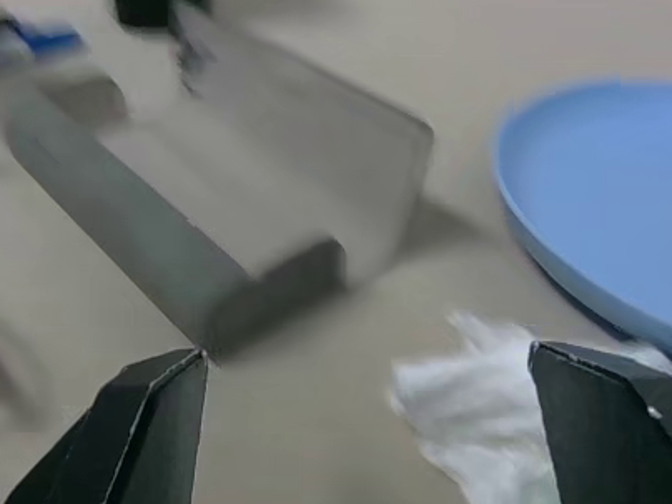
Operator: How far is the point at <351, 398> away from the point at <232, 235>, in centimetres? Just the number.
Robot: 8.5
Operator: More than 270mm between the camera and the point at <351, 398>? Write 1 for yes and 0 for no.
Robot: 0
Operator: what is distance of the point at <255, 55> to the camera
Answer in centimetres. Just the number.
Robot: 27.0
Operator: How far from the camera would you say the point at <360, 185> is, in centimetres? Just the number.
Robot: 25.0
